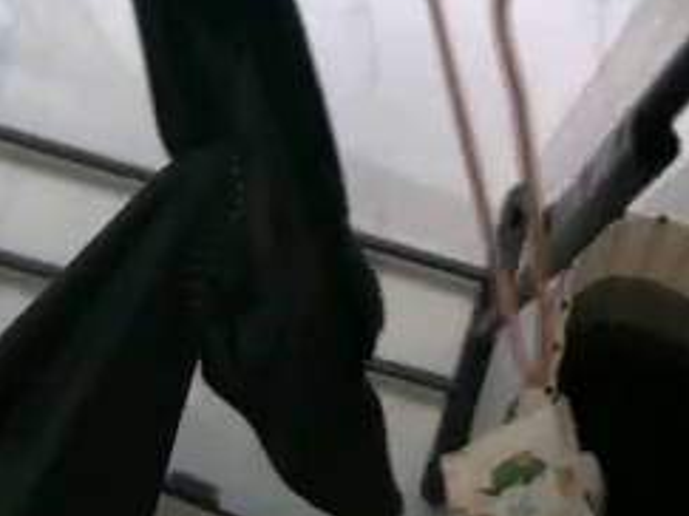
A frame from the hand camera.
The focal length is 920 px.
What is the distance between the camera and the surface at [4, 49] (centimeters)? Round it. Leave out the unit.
119
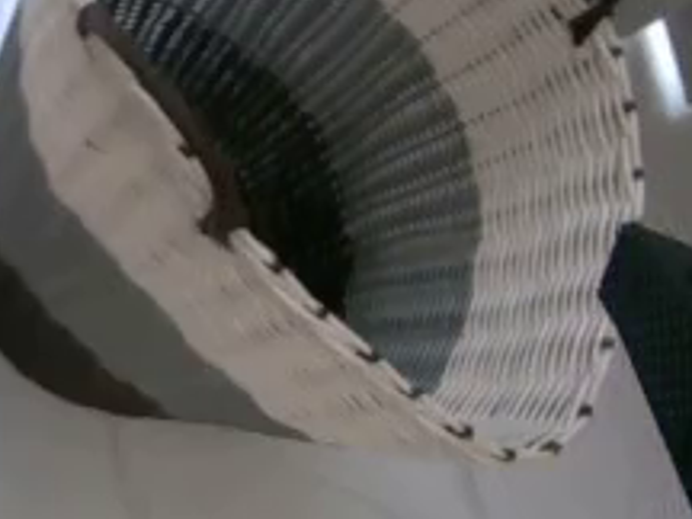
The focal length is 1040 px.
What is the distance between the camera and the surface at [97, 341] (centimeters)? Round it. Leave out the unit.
86
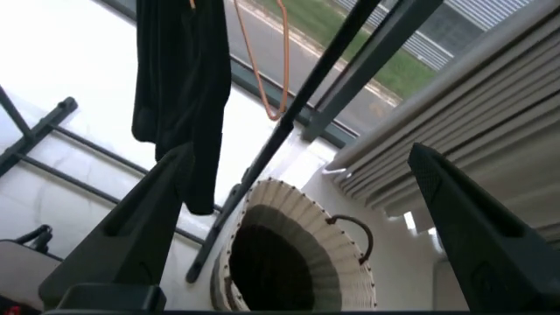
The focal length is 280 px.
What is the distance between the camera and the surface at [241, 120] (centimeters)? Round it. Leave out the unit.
135
